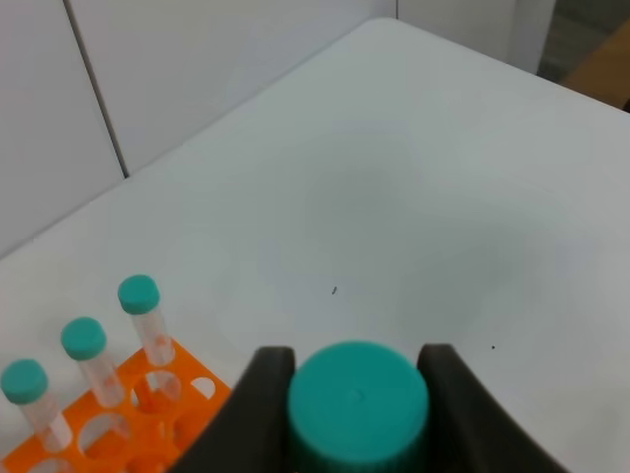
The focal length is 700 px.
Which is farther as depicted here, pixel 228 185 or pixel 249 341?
pixel 228 185

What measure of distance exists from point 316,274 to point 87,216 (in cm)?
21.0

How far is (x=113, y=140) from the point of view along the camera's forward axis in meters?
0.627

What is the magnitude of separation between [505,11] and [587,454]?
853 mm

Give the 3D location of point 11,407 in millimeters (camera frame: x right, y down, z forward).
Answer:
(-207, 116, 496)

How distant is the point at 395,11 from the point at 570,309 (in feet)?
1.599

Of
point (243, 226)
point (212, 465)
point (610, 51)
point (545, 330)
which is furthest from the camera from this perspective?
point (610, 51)

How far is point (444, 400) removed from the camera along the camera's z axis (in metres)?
0.100

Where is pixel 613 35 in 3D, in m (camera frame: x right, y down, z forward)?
(0.895, -0.603, 2.097)

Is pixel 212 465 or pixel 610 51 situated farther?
pixel 610 51

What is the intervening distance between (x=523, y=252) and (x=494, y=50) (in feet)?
2.265

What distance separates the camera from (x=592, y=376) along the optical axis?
492mm

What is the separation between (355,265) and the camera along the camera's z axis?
57.3cm

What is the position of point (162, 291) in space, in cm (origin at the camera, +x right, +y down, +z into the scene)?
(-12.0, 4.3, 56.1)

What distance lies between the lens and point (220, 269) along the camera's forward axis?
0.575m

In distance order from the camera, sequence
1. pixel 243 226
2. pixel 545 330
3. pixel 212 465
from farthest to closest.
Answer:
pixel 243 226 → pixel 545 330 → pixel 212 465

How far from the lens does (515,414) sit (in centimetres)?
47.4

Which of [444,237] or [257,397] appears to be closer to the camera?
[257,397]

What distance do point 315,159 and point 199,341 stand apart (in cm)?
22.3

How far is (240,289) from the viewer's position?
1.834 ft

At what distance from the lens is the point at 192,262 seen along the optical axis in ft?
1.908

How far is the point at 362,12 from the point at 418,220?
1.085 ft

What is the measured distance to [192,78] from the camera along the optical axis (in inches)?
26.04
